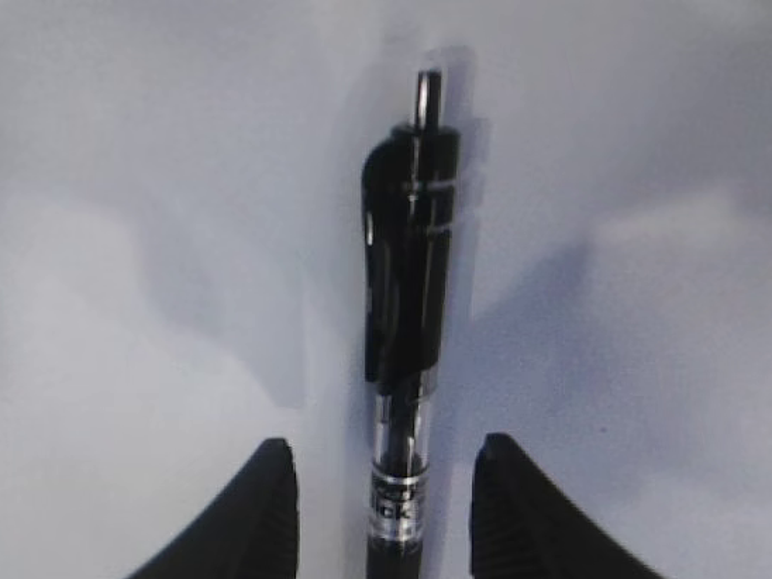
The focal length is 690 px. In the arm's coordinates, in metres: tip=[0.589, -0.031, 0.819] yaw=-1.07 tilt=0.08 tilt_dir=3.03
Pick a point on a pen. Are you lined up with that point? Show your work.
Pen: pixel (406, 324)
Spot straight below the gripper: (382, 415)
Gap right in the image ≈ 0.004 m
Gap up in the image ≈ 0.020 m
Image right, in the arm's axes = (cos(yaw), sin(yaw)) = (cos(-1.07), sin(-1.07)) = (0.480, -0.877)
Image up, in the arm's axes = (-sin(yaw), cos(yaw)) = (0.877, 0.480)
Move = gap right × image right + gap up × image up = 0.004 × (0.480, -0.877) + 0.020 × (0.877, 0.480) = (0.019, 0.006) m
Goal = tip + move = (0.589, -0.031) + (0.019, 0.006) = (0.608, -0.025) m
Length of the move = √(0.019² + 0.006²) = 0.01992 m
Lined up (within 0.02 m)? 0.01992 < 0.02, so yes
